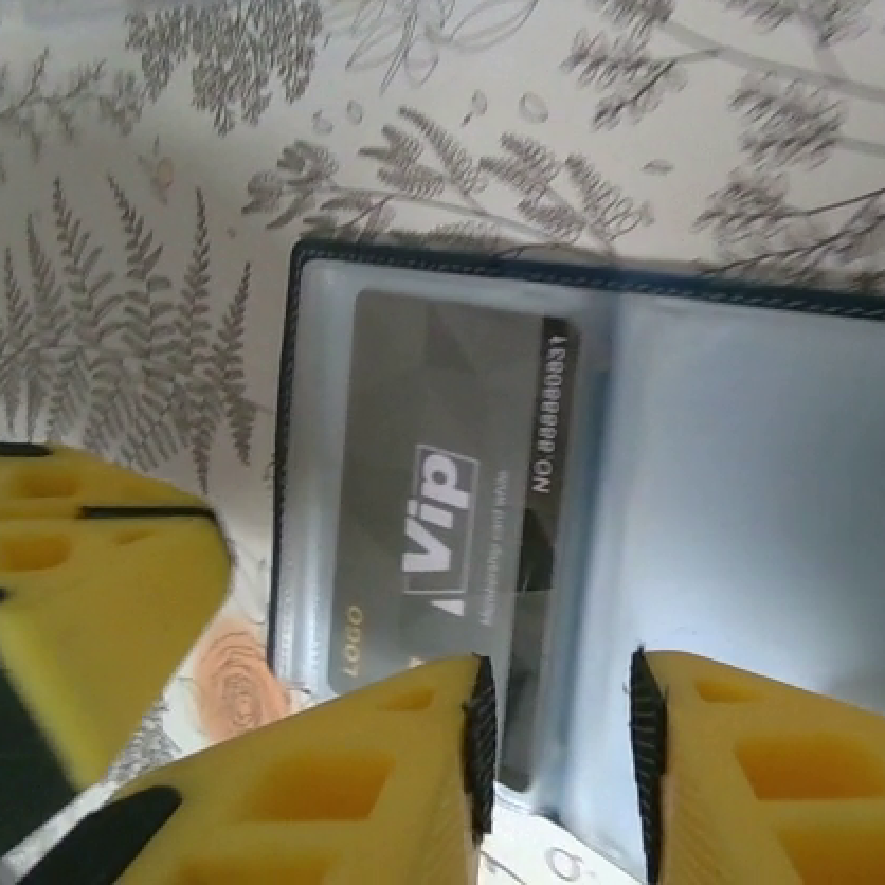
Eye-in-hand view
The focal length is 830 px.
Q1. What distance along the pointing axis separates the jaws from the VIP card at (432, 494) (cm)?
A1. 6.4 cm

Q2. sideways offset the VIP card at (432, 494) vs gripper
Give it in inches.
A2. left 0.9 in

